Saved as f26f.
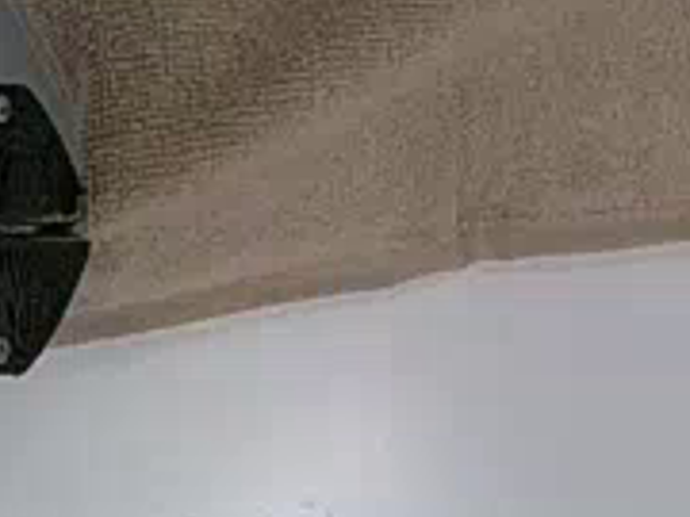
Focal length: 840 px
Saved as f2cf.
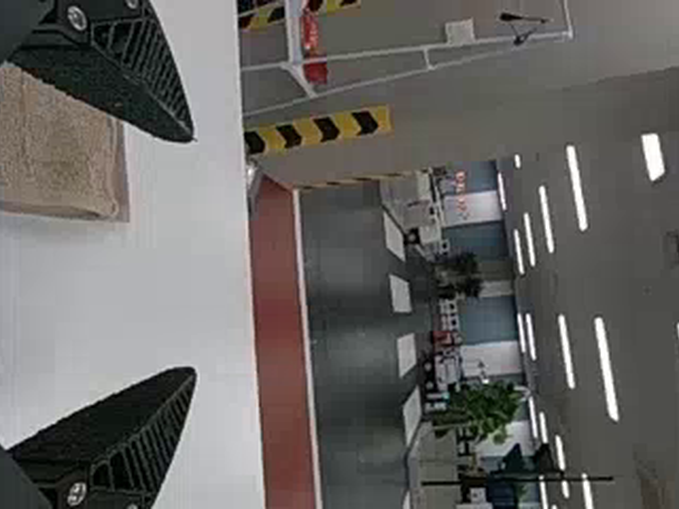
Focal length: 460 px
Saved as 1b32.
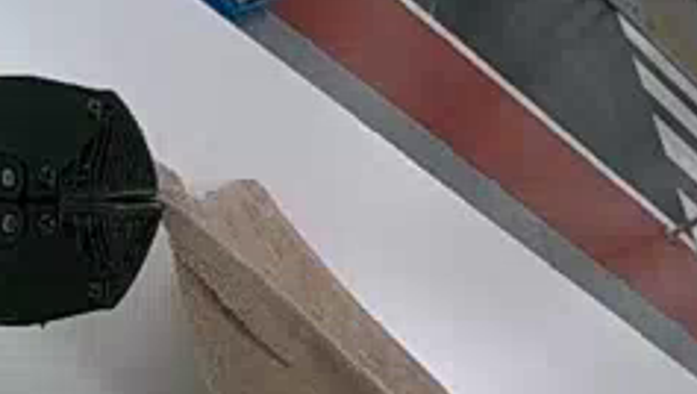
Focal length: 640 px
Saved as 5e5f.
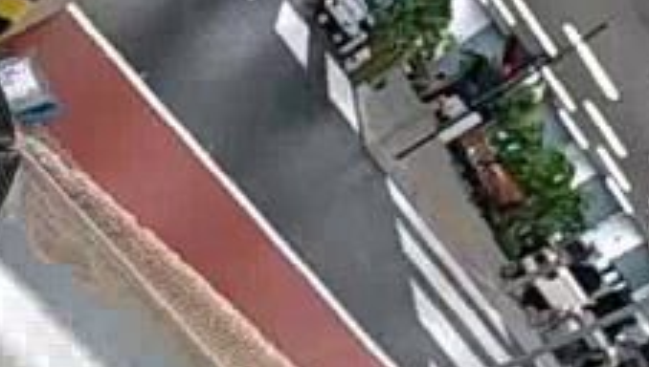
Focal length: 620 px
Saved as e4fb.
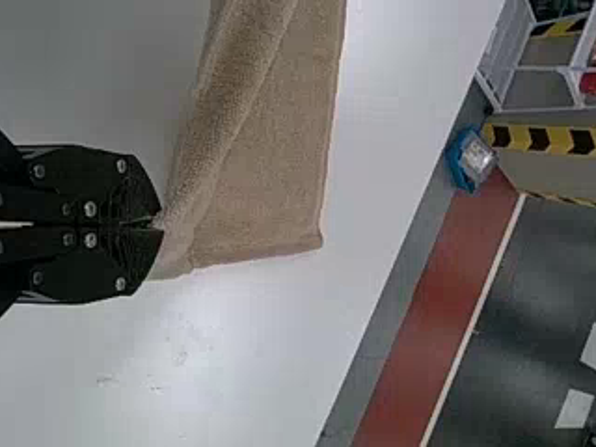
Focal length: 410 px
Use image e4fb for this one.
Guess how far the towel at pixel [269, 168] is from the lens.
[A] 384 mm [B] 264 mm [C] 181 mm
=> A
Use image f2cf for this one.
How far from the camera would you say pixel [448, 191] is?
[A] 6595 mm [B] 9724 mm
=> B
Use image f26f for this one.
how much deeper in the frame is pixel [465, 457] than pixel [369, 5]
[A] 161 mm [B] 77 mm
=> B
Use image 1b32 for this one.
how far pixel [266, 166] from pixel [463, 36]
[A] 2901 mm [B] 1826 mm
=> A
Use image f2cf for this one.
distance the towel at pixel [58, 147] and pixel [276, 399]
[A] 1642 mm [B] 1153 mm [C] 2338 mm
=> C
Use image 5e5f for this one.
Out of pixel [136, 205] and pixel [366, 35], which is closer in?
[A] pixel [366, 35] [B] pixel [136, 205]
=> B
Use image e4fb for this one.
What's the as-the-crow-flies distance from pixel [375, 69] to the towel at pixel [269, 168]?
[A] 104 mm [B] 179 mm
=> B
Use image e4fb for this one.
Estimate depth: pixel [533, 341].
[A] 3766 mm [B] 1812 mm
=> A
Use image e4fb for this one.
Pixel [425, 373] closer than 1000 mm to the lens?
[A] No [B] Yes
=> A
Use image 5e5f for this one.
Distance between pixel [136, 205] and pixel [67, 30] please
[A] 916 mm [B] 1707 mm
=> A
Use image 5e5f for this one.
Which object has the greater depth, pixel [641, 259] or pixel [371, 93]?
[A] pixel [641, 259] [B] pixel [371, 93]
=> A
